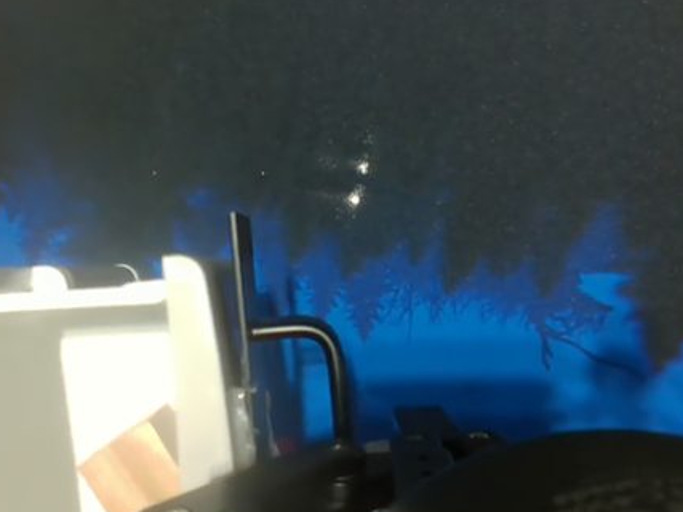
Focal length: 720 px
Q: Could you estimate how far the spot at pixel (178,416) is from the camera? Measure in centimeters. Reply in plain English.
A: In this image, the depth of the spot at pixel (178,416) is roughly 18.8 cm.
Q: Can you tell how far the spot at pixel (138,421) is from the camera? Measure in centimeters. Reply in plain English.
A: The distance from the camera to the spot at pixel (138,421) is 25.0 cm.
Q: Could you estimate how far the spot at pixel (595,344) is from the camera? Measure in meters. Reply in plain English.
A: The spot at pixel (595,344) lies at roughly 0.373 m from the camera.
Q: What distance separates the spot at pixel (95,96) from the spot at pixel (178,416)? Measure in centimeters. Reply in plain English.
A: The spot at pixel (178,416) lies at a distance from the spot at pixel (95,96) of about 24.4 cm.
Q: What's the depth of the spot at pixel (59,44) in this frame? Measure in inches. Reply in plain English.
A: From the lens, the spot at pixel (59,44) is about 14.8 in away.
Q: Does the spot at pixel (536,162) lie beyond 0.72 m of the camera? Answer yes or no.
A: no
